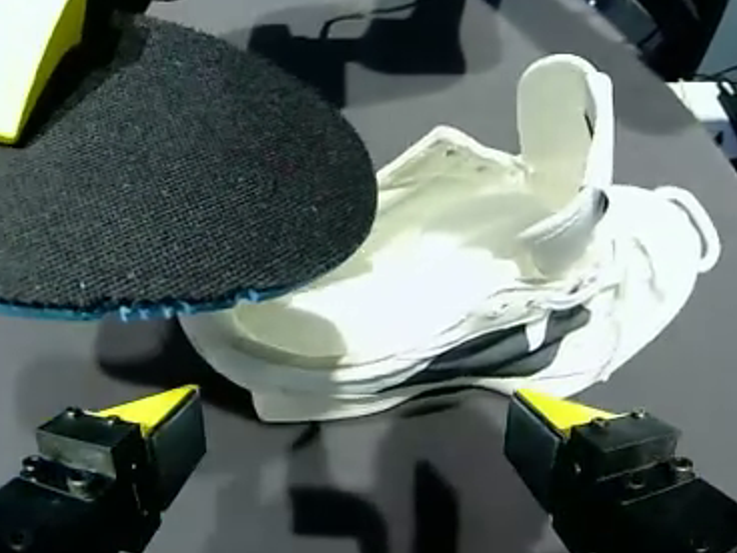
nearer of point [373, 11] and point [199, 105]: point [199, 105]
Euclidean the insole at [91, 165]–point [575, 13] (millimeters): 545
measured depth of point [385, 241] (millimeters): 194
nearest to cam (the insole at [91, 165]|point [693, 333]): insole at [91, 165]
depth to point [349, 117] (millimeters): 328
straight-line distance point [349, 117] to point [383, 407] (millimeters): 228
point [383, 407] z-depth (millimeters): 219
